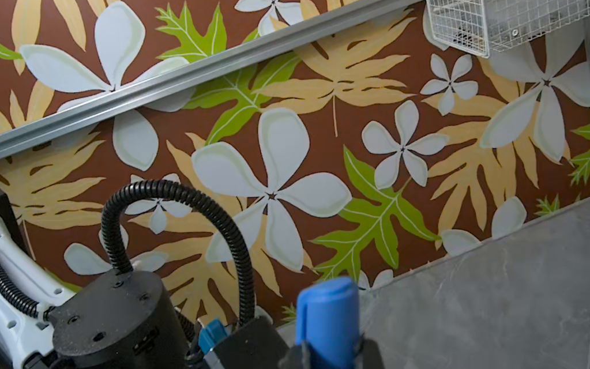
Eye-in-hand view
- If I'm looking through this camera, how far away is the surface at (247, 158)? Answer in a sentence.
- The estimated depth of the surface at (247, 158) from the camera is 24.7 inches.
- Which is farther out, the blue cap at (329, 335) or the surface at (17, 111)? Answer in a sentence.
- Between the blue cap at (329, 335) and the surface at (17, 111), the more distant from the lens is the surface at (17, 111).
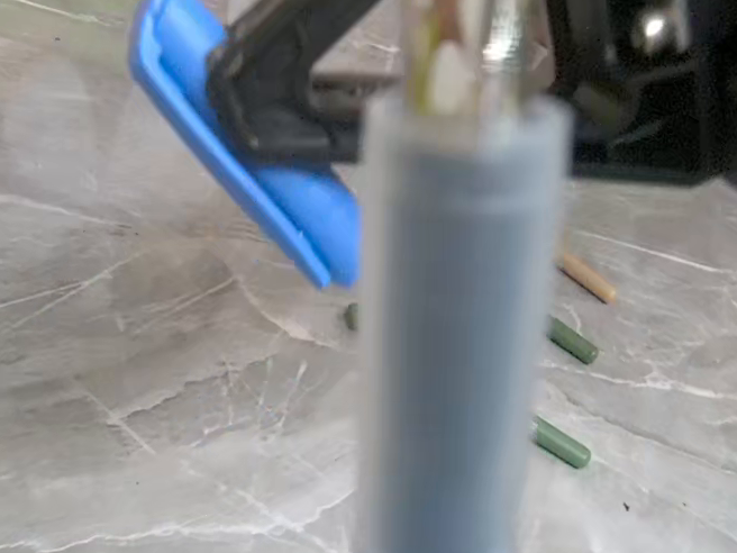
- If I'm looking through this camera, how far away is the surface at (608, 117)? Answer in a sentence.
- The estimated depth of the surface at (608, 117) from the camera is 4.7 inches.
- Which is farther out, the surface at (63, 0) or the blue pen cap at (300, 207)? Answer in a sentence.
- Between the surface at (63, 0) and the blue pen cap at (300, 207), the more distant from the lens is the surface at (63, 0).
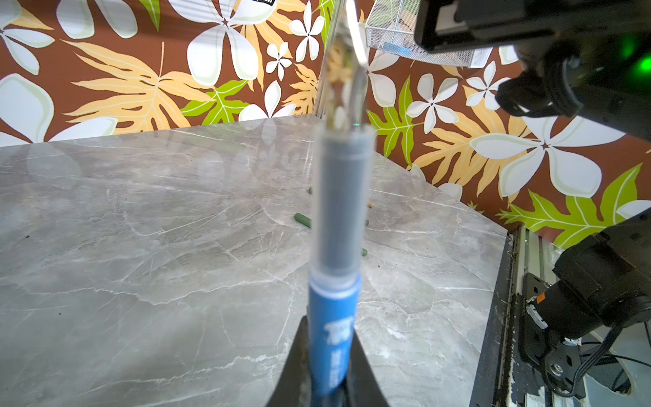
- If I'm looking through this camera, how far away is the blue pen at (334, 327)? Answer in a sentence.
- The estimated depth of the blue pen at (334, 327) from the camera is 2.1 inches.
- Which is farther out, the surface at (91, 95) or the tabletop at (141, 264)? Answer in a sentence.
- Between the surface at (91, 95) and the tabletop at (141, 264), the more distant from the lens is the surface at (91, 95).
